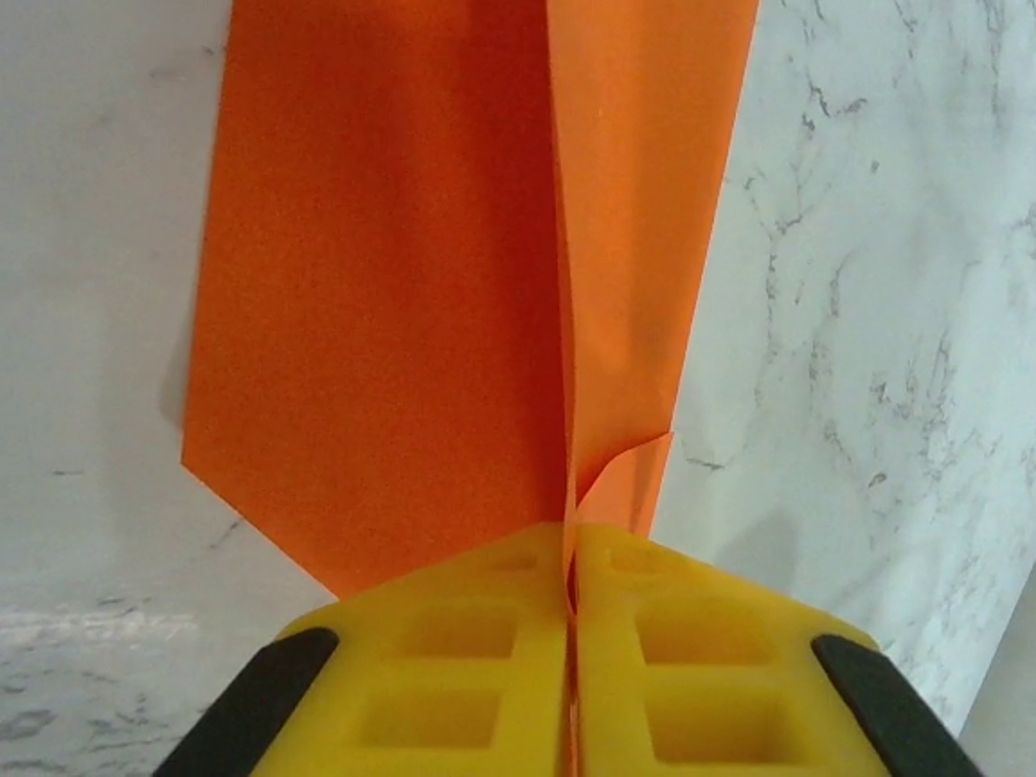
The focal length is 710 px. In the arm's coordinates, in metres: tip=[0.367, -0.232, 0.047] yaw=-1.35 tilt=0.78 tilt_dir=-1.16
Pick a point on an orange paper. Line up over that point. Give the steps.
Orange paper: pixel (391, 256)
Going straight down, the gripper lands at: (441, 468)
Gap right in the image ≈ -0.005 m
Gap up in the image ≈ 0.036 m
Image right, in the arm's axes = (cos(yaw), sin(yaw)) = (cos(-1.35), sin(-1.35)) = (0.219, -0.976)
Image up, in the arm's axes = (-sin(yaw), cos(yaw)) = (0.976, 0.219)
Move = gap right × image right + gap up × image up = -0.005 × (0.219, -0.976) + 0.036 × (0.976, 0.219) = (0.034, 0.013) m
Goal = tip + move = (0.367, -0.232) + (0.034, 0.013) = (0.401, -0.219) m
Length of the move = √(0.034² + 0.013²) = 0.036 m
Lined up before moving (within 0.02 m)? 0.036 ≥ 0.02, so no
